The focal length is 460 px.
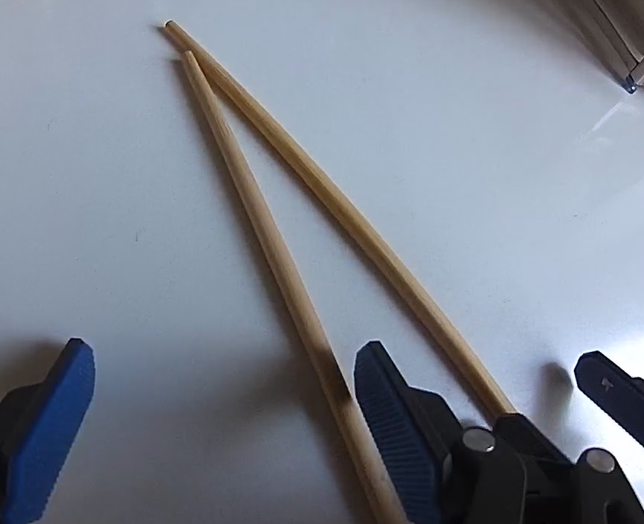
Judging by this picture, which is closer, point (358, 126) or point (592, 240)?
point (358, 126)

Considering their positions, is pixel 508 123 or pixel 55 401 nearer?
pixel 55 401

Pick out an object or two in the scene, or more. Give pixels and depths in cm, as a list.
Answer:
- white counter [48,193]: 12.7 cm

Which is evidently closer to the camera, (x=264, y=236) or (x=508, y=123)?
(x=264, y=236)

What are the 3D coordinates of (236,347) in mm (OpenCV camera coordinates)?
(-24, 25, 129)

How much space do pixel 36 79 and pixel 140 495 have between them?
15.3 cm

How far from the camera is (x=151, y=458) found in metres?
0.111

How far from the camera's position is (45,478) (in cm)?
7.3

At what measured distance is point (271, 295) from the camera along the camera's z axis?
0.138m

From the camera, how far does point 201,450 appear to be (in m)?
0.116

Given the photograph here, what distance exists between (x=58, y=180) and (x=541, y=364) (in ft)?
0.609

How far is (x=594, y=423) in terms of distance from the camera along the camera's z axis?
0.519 ft

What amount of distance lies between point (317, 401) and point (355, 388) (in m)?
0.013

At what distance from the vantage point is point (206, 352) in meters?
0.126

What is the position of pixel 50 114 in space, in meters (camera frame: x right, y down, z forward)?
(-0.096, -0.053, 0.137)

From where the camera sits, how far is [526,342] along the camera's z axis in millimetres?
160

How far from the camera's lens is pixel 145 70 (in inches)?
6.08

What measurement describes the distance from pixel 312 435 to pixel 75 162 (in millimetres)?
116
